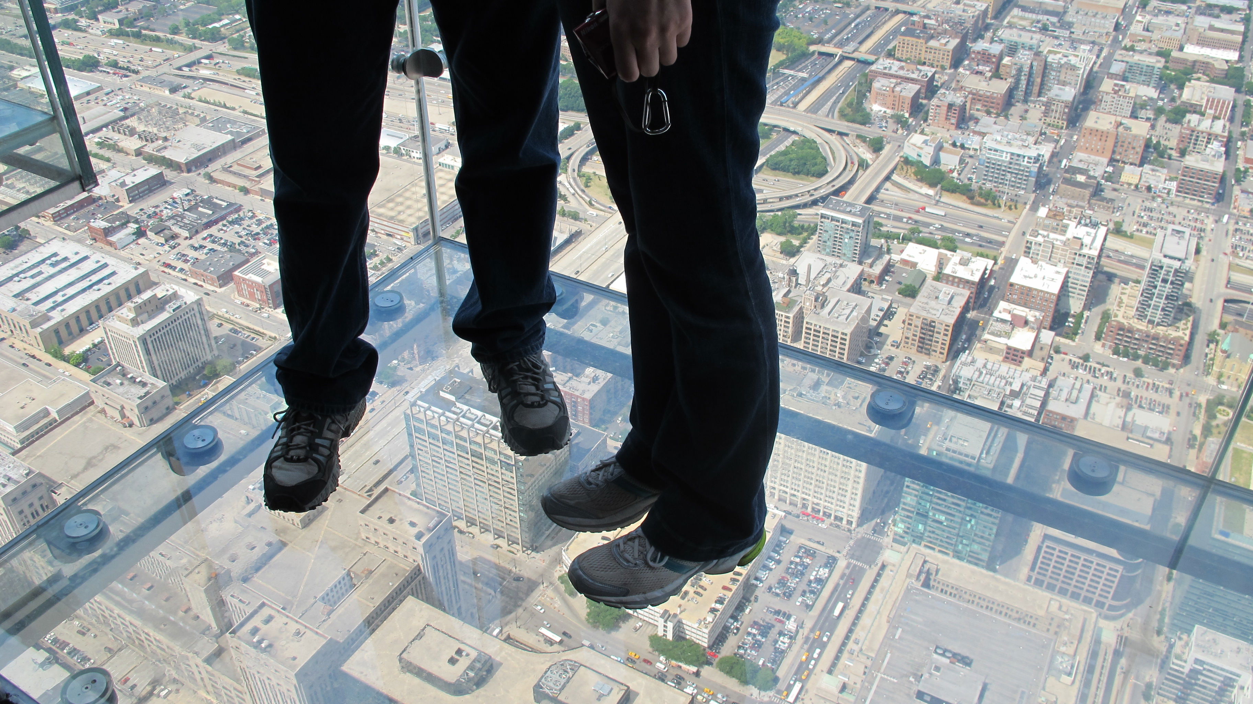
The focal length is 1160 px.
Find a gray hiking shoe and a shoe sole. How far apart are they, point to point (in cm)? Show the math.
Gray hiking shoe: at (643, 571), depth ≈ 158.9 cm
Shoe sole: at (667, 594), depth ≈ 160.8 cm
Offset across the image ≈ 4.8 cm
Depth offset = 160.8 − 158.9 = 1.9 cm
Total distance = √(offset across the image² + depth offset²) = √(4.8² + 1.9²) = 5.2 cm
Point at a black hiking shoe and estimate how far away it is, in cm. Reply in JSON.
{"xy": [306, 458], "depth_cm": 177.0}
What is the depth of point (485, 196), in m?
1.712
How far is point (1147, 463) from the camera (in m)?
2.129
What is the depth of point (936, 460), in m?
2.114
